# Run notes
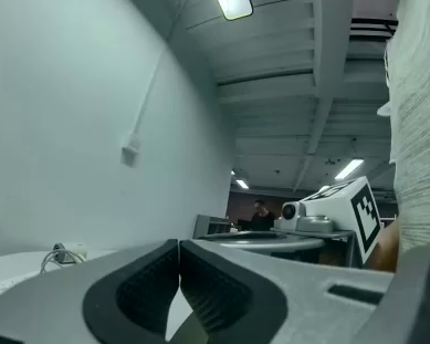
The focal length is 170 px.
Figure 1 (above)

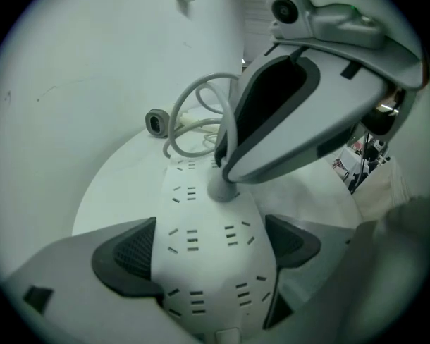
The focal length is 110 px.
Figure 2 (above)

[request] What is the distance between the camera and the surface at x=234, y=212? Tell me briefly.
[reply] 9.7cm, roughly.
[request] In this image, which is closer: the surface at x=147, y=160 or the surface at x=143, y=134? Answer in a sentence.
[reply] That would be the surface at x=147, y=160.
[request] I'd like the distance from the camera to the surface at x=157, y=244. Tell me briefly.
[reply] About 7.4cm from the camera.
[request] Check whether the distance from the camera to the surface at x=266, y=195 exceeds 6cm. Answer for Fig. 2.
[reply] Yes
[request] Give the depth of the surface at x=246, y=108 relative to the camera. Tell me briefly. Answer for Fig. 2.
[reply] Around 7.0cm.
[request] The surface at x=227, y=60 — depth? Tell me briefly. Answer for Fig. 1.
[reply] Somewhere near 166.8cm.
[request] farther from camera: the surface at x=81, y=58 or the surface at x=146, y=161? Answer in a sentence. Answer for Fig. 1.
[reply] The surface at x=146, y=161 is further away.
